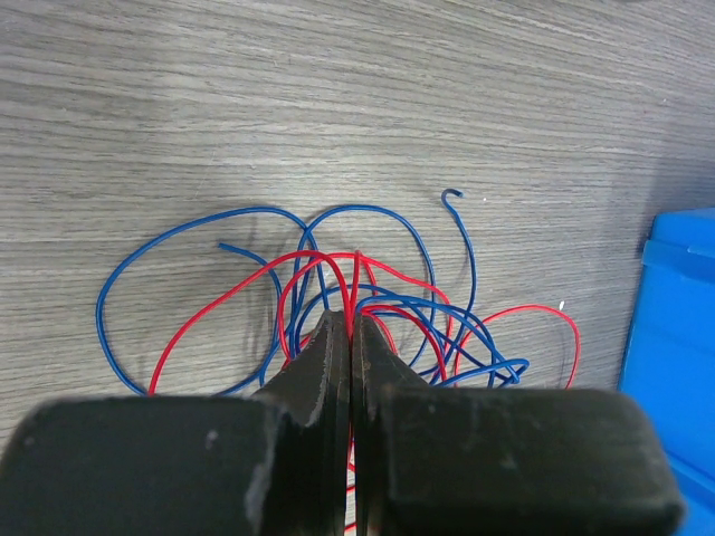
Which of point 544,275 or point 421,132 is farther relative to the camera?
point 544,275

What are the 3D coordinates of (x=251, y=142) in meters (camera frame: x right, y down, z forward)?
(-0.038, -0.045, 0.154)

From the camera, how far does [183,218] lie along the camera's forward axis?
0.151 metres

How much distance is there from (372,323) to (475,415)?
10.1 centimetres

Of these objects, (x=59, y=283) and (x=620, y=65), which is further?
(x=620, y=65)

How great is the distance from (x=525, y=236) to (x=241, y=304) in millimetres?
149

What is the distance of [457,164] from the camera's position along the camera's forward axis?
0.647ft

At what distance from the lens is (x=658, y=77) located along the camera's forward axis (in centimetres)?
24.4

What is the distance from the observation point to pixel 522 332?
249mm

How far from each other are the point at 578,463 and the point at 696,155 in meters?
0.336

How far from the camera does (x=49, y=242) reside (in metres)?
0.135

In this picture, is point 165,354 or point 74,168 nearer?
point 74,168

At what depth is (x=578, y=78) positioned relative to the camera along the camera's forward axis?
0.711 ft

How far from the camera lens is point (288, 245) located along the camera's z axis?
0.561 feet

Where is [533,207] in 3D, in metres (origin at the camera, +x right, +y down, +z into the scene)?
(0.091, -0.033, 0.226)

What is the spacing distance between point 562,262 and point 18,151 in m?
0.250

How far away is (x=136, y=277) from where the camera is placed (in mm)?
149
